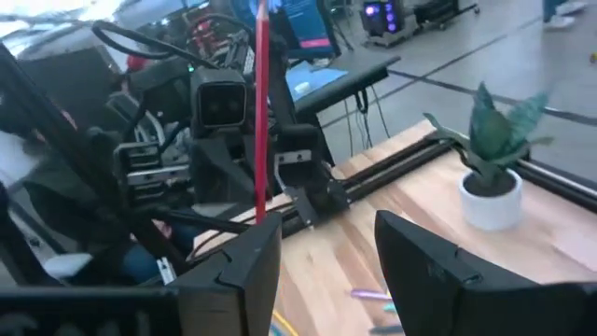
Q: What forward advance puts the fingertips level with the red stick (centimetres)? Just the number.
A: 10.5
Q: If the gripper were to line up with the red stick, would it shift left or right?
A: left
